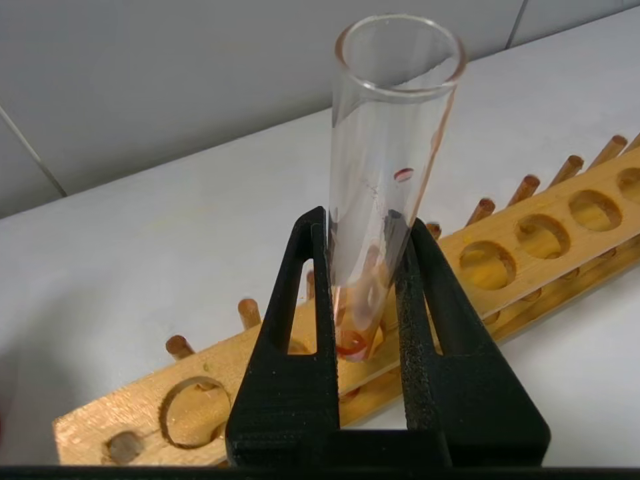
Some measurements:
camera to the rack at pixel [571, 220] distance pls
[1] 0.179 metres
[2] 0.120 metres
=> [1]
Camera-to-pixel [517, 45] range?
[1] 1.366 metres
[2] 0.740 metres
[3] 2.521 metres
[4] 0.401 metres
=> [4]
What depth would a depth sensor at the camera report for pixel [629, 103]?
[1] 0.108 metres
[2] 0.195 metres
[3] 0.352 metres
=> [3]
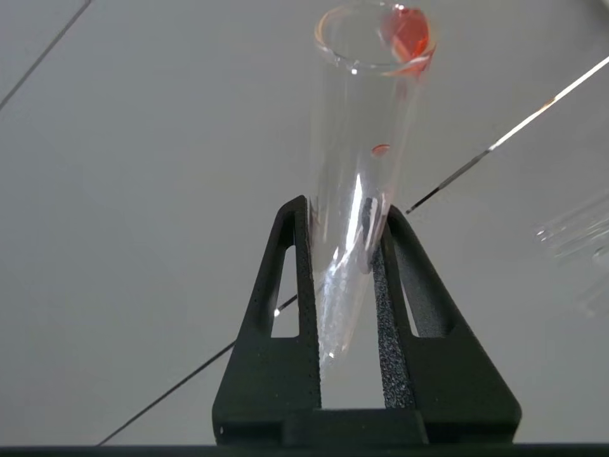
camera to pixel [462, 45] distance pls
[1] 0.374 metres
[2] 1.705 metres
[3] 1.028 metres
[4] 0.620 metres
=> [1]
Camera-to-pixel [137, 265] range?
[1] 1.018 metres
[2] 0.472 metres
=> [2]
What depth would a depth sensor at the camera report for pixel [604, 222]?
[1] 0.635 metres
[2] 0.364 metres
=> [2]
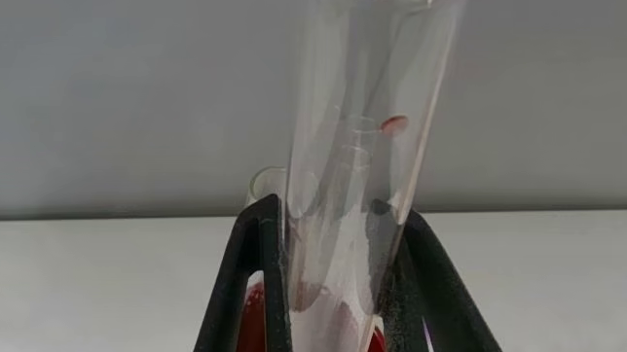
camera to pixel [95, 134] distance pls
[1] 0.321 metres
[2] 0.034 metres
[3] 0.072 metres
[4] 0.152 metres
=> [1]
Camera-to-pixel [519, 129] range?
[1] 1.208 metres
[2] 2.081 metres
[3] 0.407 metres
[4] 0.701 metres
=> [3]
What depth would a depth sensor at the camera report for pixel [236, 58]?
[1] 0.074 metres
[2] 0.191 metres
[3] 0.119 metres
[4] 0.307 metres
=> [4]
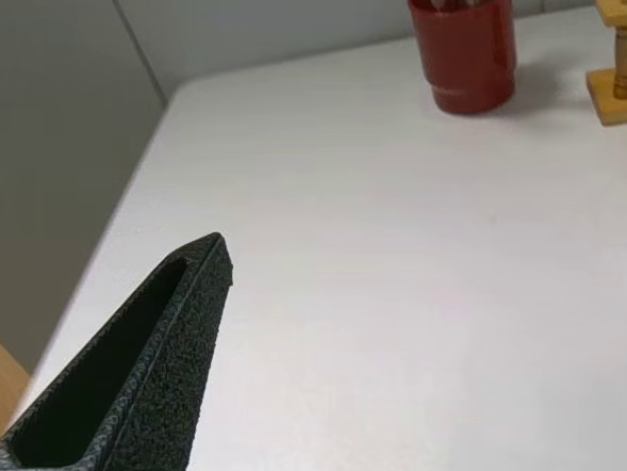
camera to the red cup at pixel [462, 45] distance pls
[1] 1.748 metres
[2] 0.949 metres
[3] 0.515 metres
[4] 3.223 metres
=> [3]
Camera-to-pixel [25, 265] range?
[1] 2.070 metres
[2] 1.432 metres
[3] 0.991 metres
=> [3]
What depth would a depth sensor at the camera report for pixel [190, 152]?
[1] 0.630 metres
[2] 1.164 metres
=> [1]
